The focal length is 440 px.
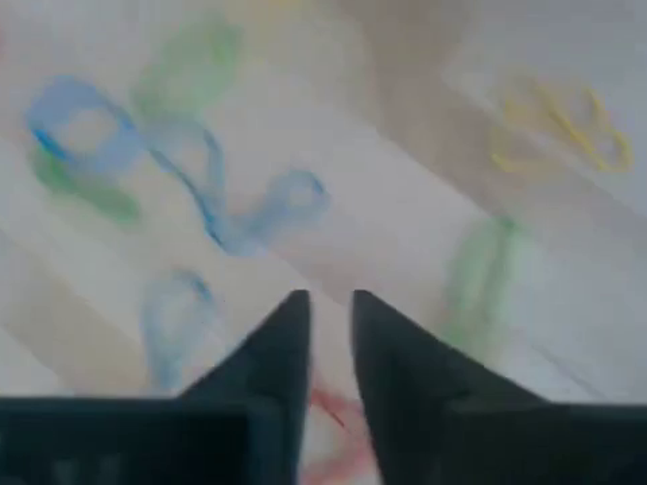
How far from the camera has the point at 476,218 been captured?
0.845 ft

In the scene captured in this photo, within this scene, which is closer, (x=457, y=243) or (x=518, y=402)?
(x=518, y=402)

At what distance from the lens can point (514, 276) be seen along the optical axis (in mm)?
254

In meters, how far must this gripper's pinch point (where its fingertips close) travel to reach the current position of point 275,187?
0.163

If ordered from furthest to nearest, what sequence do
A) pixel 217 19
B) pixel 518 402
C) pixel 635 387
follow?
pixel 217 19 → pixel 635 387 → pixel 518 402

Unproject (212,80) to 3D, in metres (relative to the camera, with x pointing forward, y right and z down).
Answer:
(0.268, -0.070, -0.101)

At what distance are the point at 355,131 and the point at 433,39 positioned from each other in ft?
0.238

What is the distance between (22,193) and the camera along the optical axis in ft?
0.868

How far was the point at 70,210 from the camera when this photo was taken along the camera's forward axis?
0.863 ft

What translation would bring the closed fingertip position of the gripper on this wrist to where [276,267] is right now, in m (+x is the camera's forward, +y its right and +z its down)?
(0.148, -0.029, -0.003)

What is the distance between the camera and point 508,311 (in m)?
0.253

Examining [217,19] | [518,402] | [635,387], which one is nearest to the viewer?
[518,402]

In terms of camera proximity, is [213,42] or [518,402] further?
[213,42]

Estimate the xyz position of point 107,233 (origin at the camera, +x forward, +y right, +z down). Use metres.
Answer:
(0.261, -0.135, -0.005)

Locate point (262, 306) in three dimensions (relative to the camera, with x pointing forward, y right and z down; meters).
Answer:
(0.256, -0.037, 0.038)

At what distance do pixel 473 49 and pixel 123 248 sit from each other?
9.56 inches

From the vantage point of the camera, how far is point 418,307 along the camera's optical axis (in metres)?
0.254

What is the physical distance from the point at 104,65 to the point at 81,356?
0.607 feet

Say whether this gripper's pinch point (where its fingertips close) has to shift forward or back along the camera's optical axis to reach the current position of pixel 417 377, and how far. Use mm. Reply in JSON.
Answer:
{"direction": "back", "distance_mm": 43}

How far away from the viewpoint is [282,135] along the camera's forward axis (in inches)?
10.40

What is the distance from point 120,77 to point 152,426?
0.290m

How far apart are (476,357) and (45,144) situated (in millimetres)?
293

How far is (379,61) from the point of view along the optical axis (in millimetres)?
266

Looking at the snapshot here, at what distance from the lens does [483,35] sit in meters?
0.266

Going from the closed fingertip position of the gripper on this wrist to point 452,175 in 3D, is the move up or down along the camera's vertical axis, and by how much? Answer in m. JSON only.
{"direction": "up", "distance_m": 0.057}

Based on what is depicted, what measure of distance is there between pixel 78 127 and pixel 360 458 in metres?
0.264
